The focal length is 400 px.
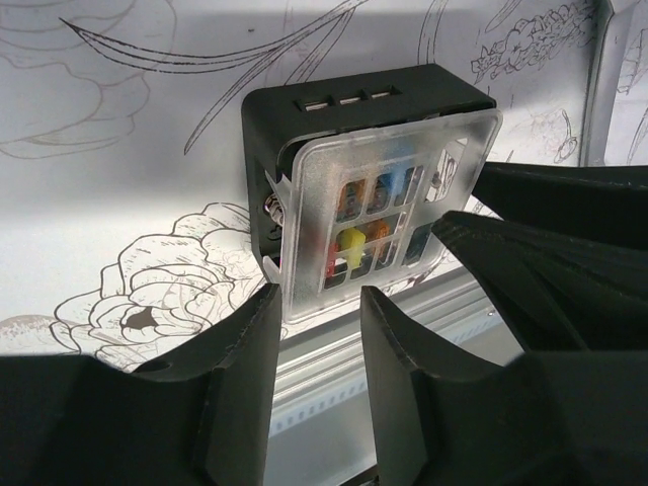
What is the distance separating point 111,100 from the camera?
0.375 ft

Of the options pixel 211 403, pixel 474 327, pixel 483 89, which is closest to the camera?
pixel 211 403

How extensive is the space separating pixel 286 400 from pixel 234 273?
18.1 cm

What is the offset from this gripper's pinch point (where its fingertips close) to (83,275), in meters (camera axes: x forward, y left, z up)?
(0.002, 0.087, 0.006)

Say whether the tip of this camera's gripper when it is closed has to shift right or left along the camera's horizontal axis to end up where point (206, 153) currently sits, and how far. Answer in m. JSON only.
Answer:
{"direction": "left", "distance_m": 0.036}

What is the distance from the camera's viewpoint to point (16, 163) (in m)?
0.114

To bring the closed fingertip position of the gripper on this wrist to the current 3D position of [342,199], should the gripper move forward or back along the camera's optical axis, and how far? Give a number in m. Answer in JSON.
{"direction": "back", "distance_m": 0.018}

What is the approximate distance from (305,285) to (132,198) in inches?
2.74

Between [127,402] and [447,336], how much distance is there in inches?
16.05

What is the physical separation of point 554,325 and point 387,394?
9.8 centimetres

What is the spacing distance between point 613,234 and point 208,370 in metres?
0.158

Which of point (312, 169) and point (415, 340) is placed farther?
point (312, 169)

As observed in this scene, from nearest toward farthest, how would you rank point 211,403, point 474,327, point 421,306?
1. point 211,403
2. point 421,306
3. point 474,327

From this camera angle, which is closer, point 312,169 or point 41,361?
point 41,361

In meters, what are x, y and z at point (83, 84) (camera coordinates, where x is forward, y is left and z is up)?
(0.108, 0.067, 0.044)

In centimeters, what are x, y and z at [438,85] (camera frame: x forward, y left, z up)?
(14.5, -4.2, 5.8)

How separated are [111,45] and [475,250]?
13.6 centimetres

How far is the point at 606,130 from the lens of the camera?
0.859ft

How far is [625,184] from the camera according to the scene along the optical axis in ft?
0.454

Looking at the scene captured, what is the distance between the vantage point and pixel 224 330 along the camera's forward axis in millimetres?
97

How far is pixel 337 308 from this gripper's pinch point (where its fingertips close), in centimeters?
12.3

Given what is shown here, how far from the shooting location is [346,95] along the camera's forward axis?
0.136 meters

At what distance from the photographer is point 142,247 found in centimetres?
15.6

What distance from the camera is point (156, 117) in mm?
124

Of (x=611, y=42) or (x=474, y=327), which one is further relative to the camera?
(x=474, y=327)

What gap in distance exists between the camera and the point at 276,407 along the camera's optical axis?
0.333m

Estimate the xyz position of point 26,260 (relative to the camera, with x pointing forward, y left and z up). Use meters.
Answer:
(0.136, 0.103, -0.006)
